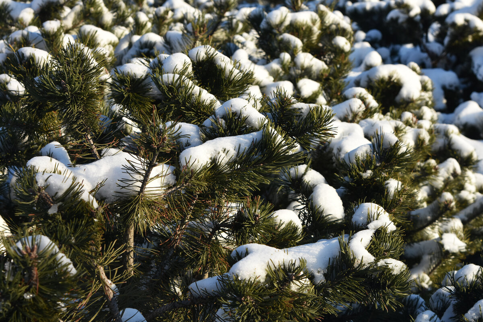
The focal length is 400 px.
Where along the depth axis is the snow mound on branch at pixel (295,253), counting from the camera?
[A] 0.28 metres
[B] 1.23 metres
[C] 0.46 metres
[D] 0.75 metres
D

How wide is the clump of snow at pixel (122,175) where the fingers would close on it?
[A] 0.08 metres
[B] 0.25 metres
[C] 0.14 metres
A

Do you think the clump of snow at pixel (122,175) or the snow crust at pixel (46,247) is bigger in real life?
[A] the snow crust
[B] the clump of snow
B

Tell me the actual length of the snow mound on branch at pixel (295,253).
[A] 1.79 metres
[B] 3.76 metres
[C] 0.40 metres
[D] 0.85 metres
C

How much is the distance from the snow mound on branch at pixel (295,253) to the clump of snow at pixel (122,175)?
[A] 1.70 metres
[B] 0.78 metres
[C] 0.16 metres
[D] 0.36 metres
D

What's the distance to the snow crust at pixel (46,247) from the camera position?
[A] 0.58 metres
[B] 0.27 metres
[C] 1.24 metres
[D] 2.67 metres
A

